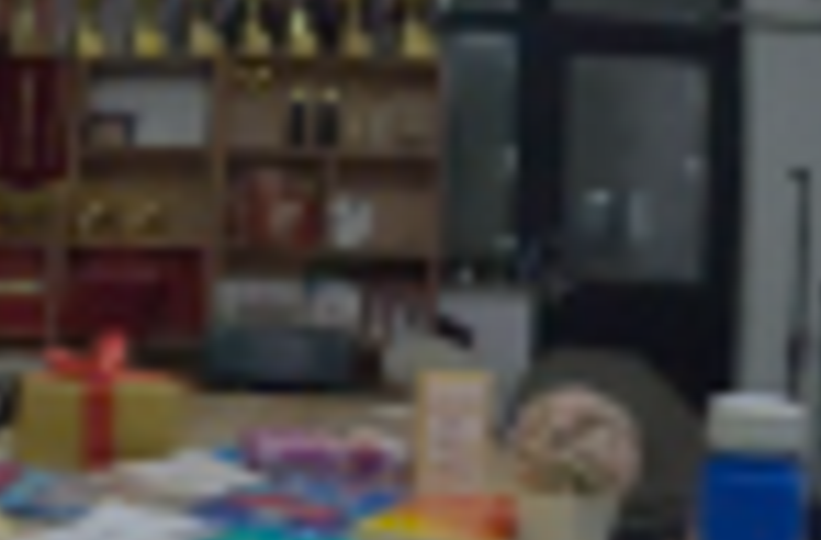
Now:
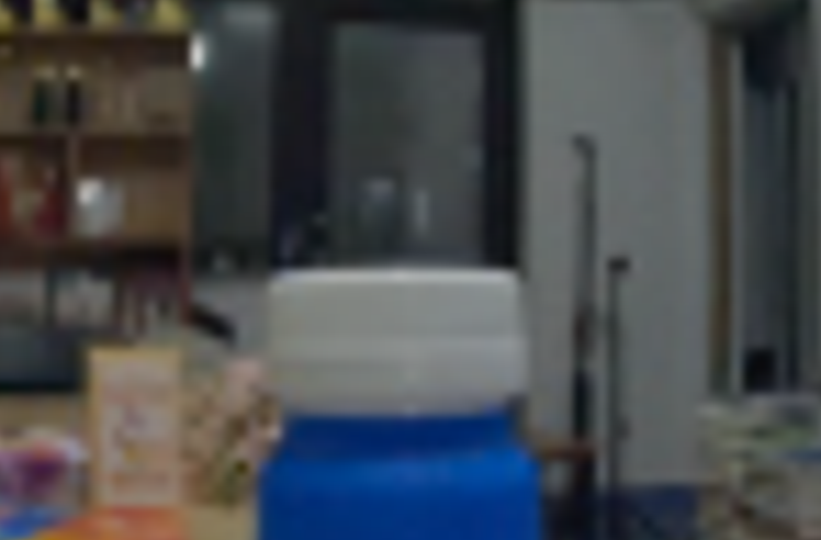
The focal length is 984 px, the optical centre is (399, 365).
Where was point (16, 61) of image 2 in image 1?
[274, 83]
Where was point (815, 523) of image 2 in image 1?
out of view
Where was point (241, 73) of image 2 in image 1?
[482, 98]
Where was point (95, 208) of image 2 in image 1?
[347, 220]
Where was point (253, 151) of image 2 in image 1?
[493, 172]
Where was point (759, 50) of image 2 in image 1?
out of view
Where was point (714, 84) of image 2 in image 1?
out of view
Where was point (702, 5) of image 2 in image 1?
out of view
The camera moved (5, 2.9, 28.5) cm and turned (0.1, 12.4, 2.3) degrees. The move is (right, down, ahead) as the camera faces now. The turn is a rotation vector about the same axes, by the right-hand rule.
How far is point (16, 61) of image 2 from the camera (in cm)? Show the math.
In image 1: (274, 83)
Lens distortion: too large to triangulate
Depth by eye ≈ 314.8 cm
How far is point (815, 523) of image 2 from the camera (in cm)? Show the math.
In image 1: out of view, so can't triangulate
Depth by eye ≈ 213.9 cm
